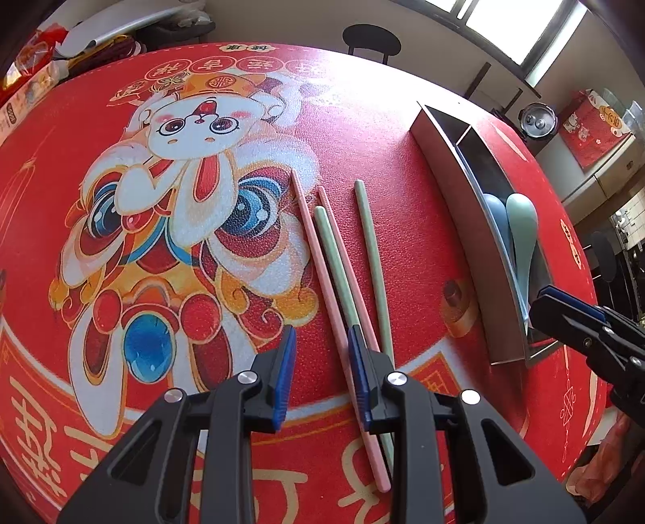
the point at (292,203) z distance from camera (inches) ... 6.6
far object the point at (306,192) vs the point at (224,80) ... point at (224,80)
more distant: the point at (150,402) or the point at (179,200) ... point at (179,200)
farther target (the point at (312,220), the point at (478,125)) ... point at (478,125)
